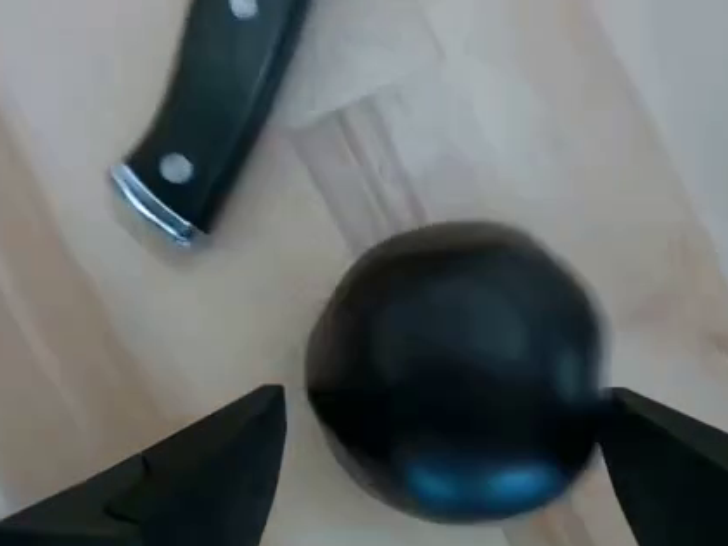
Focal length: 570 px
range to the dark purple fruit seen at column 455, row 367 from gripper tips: 2.5 cm
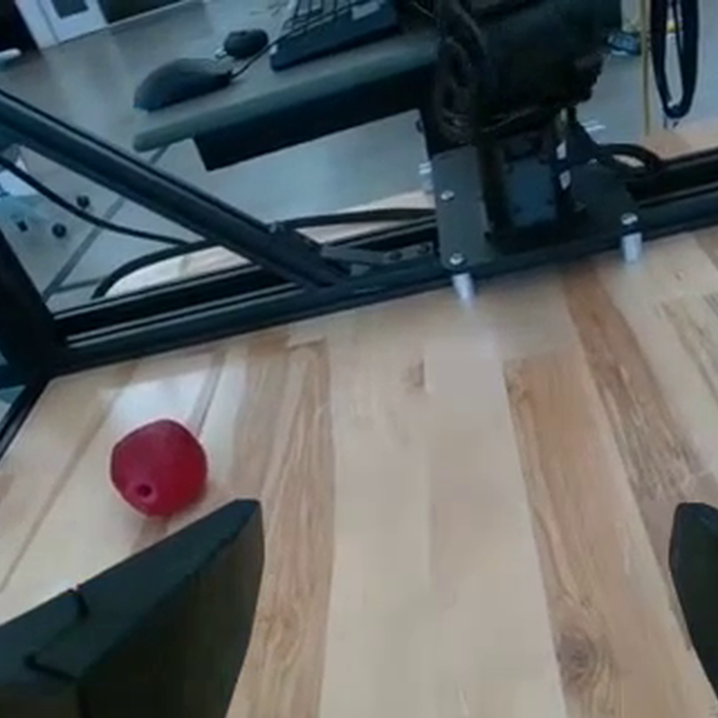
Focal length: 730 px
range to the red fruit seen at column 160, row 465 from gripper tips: 27.2 cm
